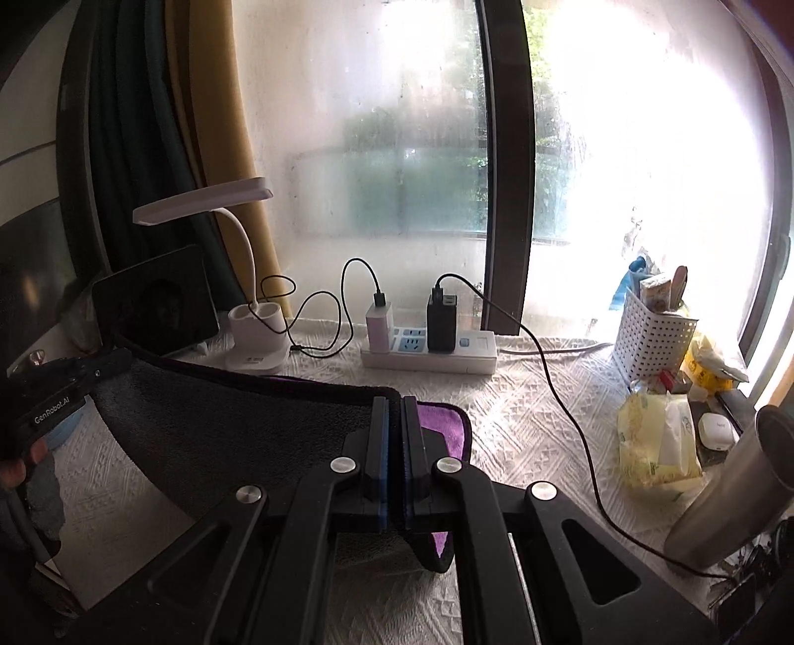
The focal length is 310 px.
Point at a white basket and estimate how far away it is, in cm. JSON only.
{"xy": [651, 343], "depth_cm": 28.9}
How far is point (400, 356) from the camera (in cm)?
41.0
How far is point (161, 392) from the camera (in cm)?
15.7
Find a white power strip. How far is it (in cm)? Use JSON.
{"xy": [475, 348], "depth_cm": 40.6}
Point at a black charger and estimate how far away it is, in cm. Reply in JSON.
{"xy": [442, 307], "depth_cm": 37.8}
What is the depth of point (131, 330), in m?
0.396
